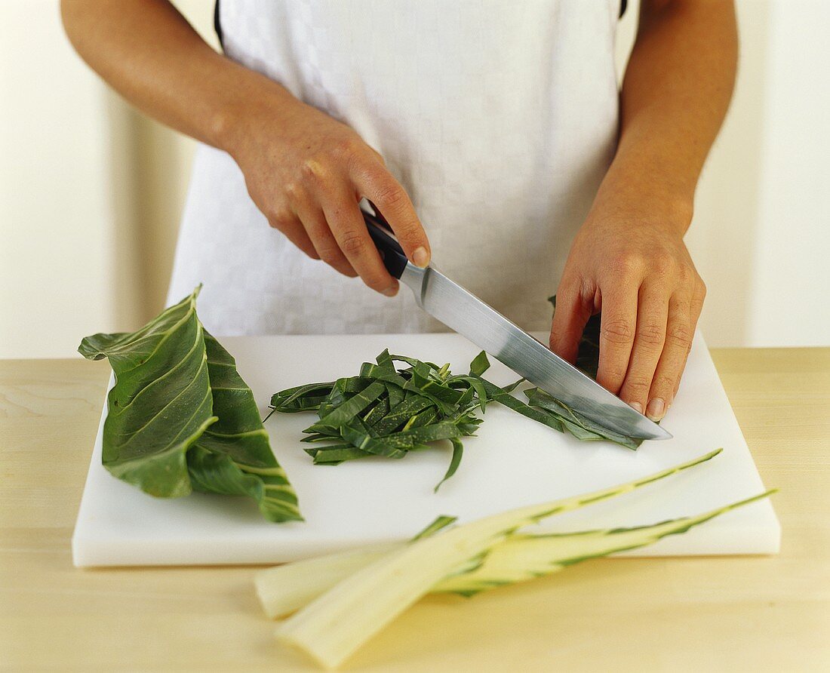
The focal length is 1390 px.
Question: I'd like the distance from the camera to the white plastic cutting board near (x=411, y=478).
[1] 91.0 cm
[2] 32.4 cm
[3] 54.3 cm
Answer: 1

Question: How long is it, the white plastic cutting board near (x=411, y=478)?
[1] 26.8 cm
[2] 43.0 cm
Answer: 2

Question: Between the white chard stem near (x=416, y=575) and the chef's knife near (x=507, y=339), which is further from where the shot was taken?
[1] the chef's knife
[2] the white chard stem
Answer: 1

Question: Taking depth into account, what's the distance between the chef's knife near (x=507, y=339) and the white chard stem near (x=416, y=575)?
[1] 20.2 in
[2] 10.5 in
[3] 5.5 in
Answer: 2

